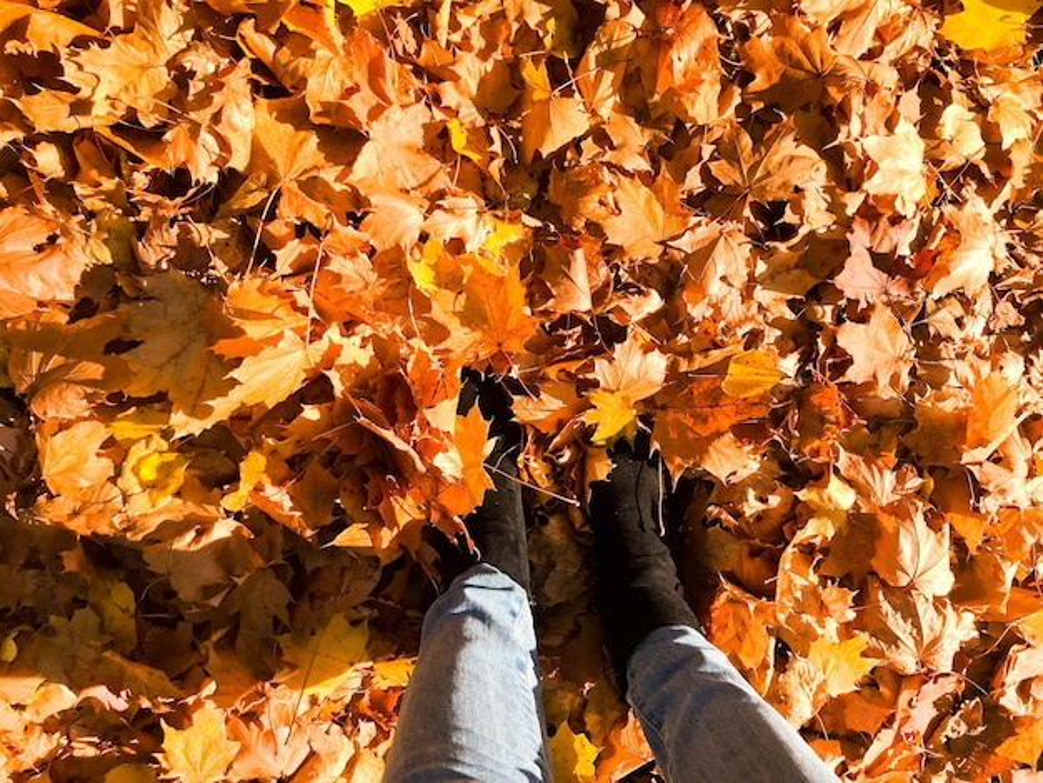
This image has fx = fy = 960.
From the image, the width of the brown dry leaf near (x=645, y=215) is estimated at 88 mm.
From the image, the width of the dark shoe near (x=635, y=552) is estimated at 78 mm.
From the image, the width of the yellow leaf near (x=324, y=657) is estimated at 100 mm.
